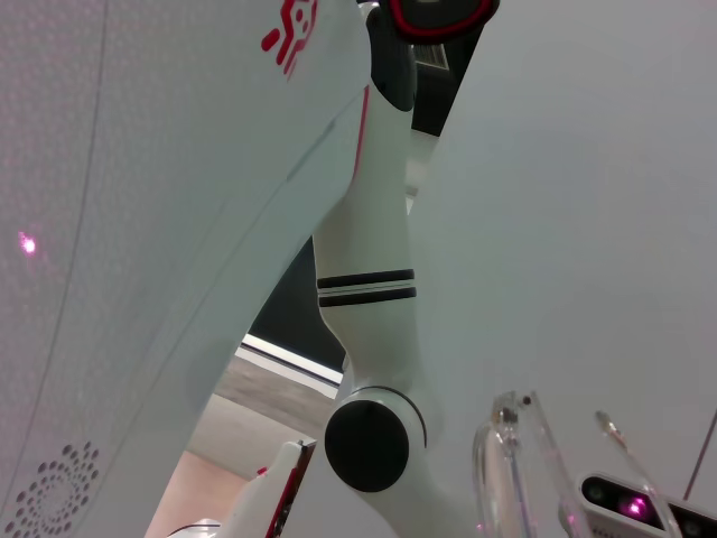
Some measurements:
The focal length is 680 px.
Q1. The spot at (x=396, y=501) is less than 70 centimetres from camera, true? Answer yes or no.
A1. yes

